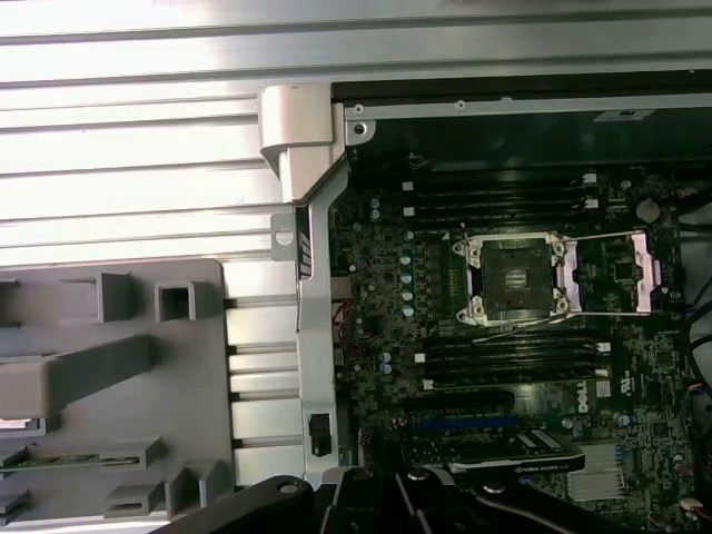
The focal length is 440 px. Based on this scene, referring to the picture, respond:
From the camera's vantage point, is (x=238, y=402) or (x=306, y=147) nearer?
(x=306, y=147)

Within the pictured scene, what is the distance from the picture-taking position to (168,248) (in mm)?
377

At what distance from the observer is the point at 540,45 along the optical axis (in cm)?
38.6

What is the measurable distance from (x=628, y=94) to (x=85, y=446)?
45.5cm

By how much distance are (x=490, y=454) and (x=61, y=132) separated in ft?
1.416

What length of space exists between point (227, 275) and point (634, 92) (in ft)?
1.015

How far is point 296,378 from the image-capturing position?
37.6 cm

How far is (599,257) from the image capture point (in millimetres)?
365

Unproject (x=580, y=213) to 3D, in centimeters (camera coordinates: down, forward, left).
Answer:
(-4.9, 36.0, -18.5)

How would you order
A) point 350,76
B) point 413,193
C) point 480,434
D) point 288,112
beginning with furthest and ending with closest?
point 350,76
point 413,193
point 480,434
point 288,112

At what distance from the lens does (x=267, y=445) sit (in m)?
0.374

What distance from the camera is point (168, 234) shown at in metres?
0.377

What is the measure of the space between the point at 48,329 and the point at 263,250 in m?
0.192

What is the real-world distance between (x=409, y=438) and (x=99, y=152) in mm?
354

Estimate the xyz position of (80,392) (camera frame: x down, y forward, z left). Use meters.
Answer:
(0.072, 0.265, 0.167)

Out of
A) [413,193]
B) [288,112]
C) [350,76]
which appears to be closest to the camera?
[288,112]

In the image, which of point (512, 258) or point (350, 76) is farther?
point (350, 76)

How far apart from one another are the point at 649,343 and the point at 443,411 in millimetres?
181

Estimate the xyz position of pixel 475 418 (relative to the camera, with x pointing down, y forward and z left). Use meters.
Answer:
(0.118, 0.357, -0.098)

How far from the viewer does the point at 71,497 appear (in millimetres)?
363

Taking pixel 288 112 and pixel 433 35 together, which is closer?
pixel 288 112

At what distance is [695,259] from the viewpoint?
0.378m

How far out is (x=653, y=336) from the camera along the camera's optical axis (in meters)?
0.363
